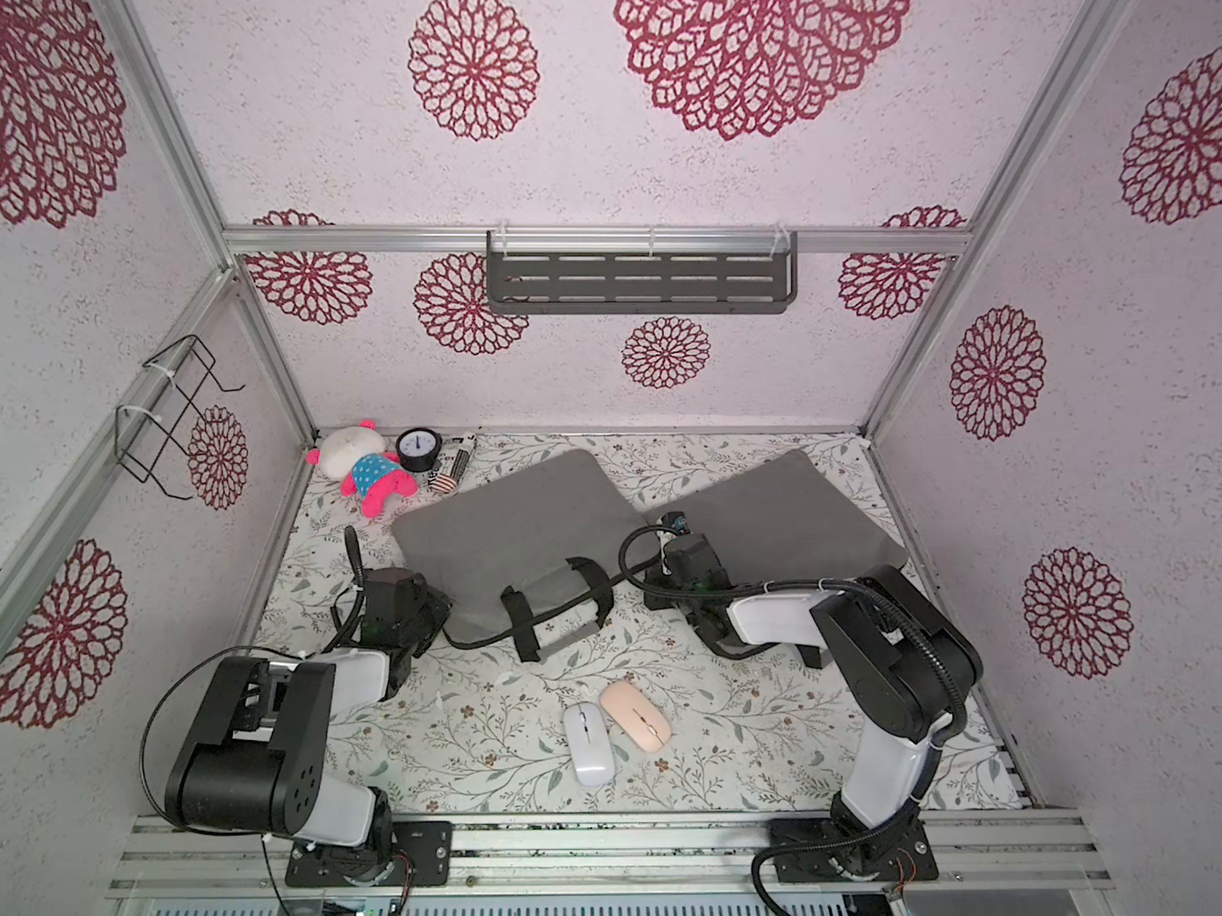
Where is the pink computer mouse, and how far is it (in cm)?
(631, 711), 85.0 cm
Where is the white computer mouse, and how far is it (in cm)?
(589, 746), 82.5 cm
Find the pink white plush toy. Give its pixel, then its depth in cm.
(360, 456), 110.7 cm
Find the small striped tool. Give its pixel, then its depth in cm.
(452, 468), 113.0 cm
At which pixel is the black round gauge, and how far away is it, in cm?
(418, 450), 116.9 cm
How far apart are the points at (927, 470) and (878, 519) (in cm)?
14.8
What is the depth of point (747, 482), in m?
1.141
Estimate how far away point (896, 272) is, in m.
1.015
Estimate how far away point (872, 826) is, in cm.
63.4
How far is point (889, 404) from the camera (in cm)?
120.1
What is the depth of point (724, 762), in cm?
83.0
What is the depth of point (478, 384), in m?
1.189
